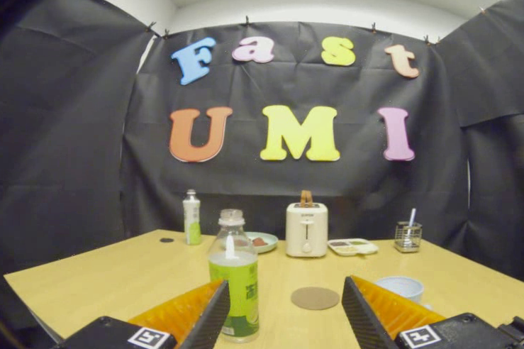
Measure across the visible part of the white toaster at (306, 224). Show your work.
Real size ≈ 12.7 cm
Opposite edges: (285, 224), (327, 224)
Apparent size = 327 - 285 = 42 px
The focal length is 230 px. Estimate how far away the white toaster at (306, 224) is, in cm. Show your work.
Distance = focal length * real size / apparent size = 230 * 12.7 / 42 = 69.5 cm
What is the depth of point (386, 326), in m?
0.078
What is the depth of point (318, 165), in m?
0.971
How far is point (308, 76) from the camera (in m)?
1.001
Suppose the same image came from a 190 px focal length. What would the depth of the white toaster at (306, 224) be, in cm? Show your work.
Distance = focal length * real size / apparent size = 190 * 12.7 / 42 = 57.5 cm
